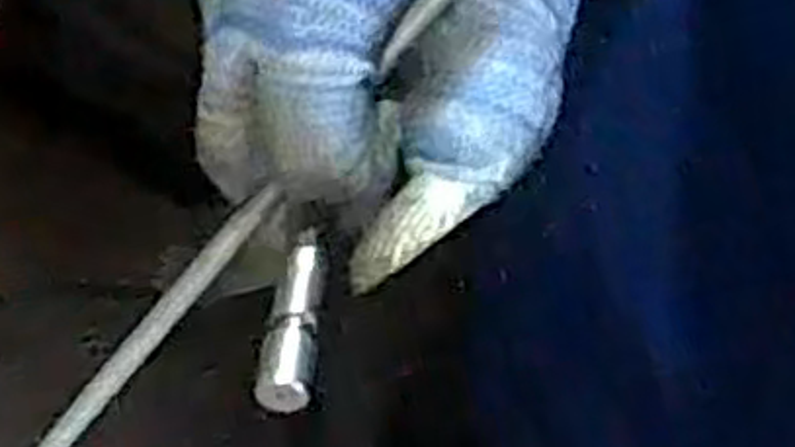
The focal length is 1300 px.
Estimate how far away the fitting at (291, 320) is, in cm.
26.8
